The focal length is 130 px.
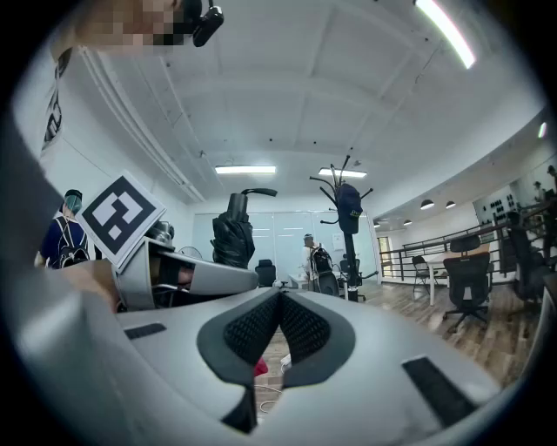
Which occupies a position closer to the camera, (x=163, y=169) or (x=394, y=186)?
(x=163, y=169)

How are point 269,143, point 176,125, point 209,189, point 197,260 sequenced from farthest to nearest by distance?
point 209,189 → point 269,143 → point 176,125 → point 197,260

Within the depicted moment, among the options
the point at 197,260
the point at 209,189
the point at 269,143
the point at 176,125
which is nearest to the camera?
the point at 197,260

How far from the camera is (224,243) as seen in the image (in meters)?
0.162

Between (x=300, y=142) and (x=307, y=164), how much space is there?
693mm

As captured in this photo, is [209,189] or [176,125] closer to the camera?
[176,125]

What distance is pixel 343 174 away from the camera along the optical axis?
2.842 metres

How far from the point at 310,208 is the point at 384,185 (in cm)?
246.1

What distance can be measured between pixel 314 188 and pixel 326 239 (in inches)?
67.74

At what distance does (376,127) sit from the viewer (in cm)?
230.0

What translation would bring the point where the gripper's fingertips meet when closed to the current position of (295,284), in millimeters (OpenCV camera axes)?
(332, 1263, 2446)

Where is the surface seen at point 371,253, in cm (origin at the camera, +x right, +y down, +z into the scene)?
(289.6, 102.0, 361.3)

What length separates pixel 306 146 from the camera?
3052mm

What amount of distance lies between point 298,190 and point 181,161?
3469 millimetres

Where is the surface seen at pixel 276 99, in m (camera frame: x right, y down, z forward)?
(-0.065, -2.308, 1.976)

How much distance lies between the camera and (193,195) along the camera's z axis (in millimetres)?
3208

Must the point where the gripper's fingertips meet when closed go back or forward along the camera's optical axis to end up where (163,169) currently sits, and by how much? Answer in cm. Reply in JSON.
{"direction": "forward", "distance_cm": 189.2}

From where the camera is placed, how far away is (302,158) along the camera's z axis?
10.782ft

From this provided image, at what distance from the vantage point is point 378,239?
405.7 cm

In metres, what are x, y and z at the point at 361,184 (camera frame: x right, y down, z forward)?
(2.646, -1.186, 3.767)

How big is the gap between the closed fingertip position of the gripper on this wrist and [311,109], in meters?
3.156

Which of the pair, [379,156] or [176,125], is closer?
[176,125]

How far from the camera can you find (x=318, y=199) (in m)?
4.085

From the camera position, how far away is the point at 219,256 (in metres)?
0.157

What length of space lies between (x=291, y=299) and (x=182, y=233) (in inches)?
154.59

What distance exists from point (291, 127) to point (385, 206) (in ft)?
11.582

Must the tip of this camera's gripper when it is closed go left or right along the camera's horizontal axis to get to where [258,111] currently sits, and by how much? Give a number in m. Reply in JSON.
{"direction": "left", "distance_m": 0.432}
